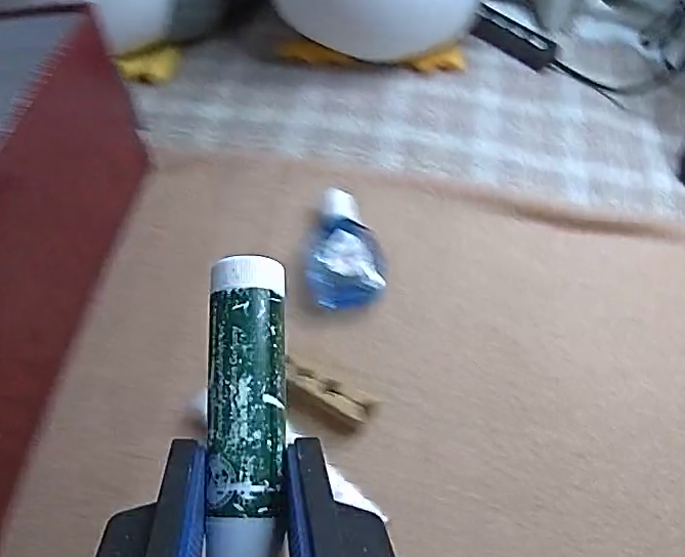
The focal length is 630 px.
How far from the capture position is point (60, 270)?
0.24m

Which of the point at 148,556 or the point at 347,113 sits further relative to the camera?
the point at 347,113

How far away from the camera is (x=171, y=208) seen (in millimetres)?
296

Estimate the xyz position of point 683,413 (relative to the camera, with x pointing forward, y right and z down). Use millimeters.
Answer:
(235, 145, 54)

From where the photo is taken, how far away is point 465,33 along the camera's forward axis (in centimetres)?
37.3

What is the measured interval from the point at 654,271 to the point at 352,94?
7.27 inches

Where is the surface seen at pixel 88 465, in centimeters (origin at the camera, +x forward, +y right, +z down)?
(22.6, -9.8, 7.4)

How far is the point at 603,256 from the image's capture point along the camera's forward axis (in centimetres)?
27.7

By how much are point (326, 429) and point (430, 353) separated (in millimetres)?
52

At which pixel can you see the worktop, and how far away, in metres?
(598, 456), 0.227 metres

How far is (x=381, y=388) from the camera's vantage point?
244mm

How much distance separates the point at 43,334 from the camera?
0.746ft

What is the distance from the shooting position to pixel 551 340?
255 mm

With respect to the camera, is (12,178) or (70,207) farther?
(70,207)

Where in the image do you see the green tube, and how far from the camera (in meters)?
(246,392), 0.117 meters

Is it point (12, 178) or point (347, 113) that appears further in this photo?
point (347, 113)

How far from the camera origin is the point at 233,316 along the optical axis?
4.93 inches

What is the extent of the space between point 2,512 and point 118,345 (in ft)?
0.28
